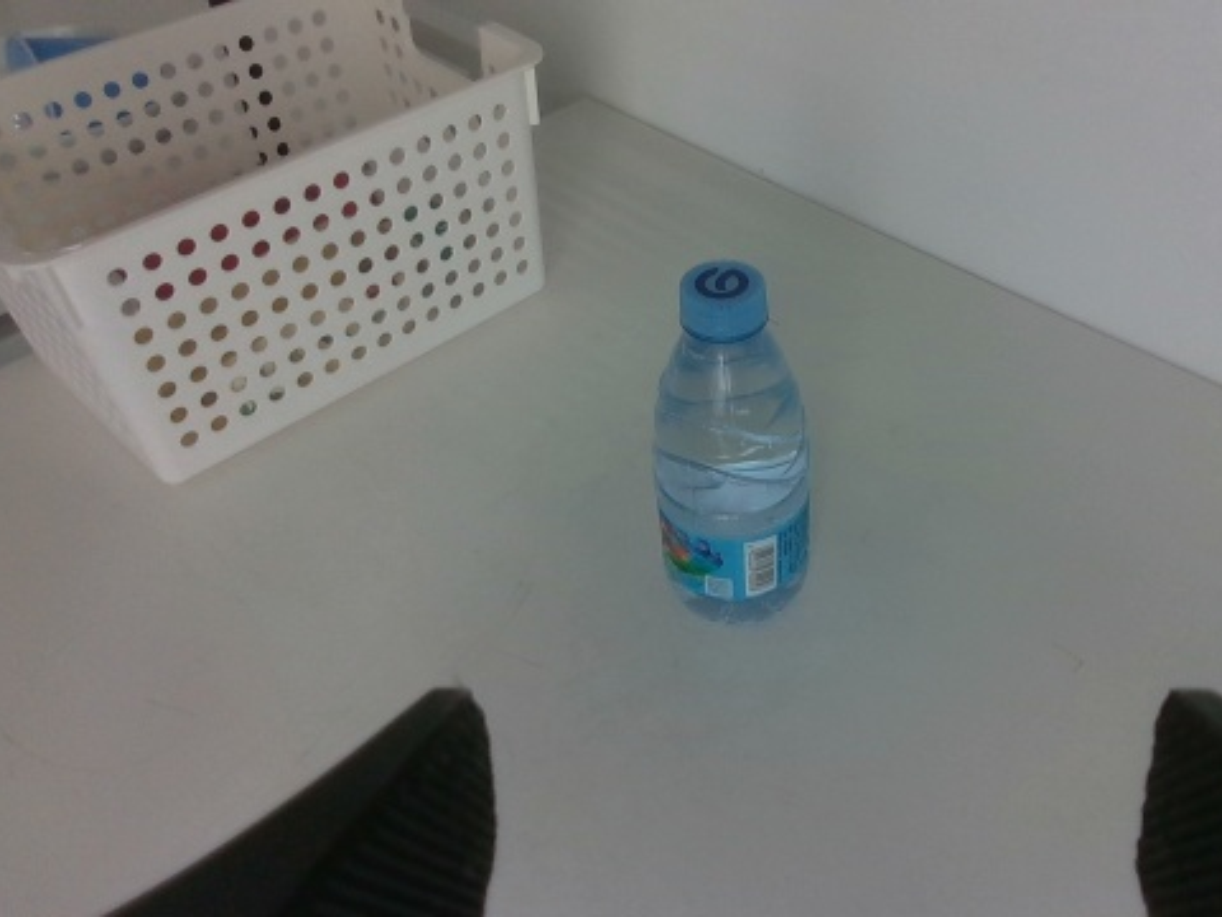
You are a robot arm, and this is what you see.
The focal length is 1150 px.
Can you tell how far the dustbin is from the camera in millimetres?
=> 545
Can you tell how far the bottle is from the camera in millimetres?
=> 436
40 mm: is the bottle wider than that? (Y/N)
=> Y
